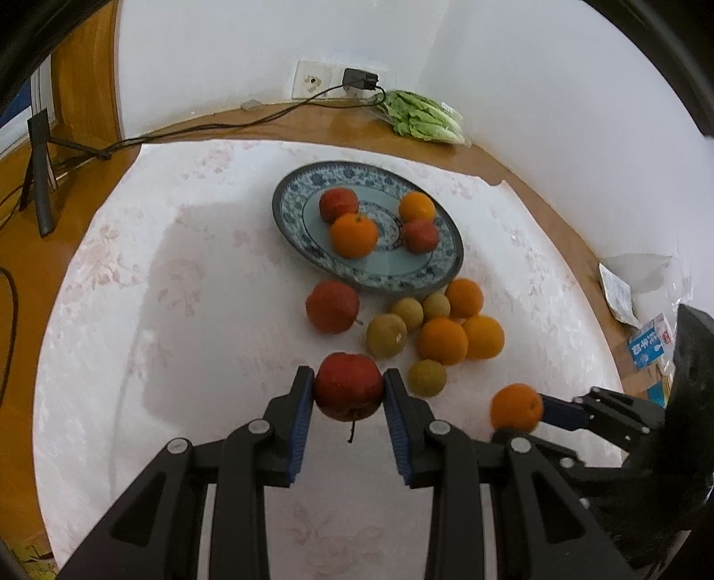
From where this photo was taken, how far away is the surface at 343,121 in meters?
Approximately 0.411 m
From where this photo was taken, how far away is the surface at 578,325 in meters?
Approximately 0.262 m
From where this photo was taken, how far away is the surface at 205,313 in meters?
Approximately 0.159 m
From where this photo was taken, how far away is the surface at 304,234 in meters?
Approximately 0.209 m
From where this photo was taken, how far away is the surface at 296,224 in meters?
Approximately 0.211 m
